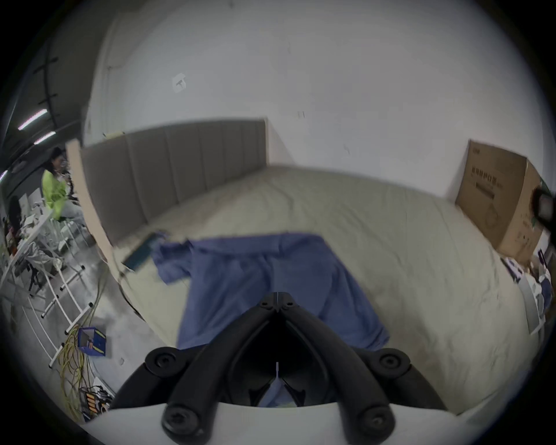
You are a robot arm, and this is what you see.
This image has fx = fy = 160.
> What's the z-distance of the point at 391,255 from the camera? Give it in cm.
34 cm
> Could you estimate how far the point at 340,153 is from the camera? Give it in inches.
40 in
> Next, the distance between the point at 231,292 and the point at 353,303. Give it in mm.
198 mm
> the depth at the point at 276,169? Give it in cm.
107 cm
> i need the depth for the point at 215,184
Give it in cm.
78 cm
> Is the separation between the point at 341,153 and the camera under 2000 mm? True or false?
True
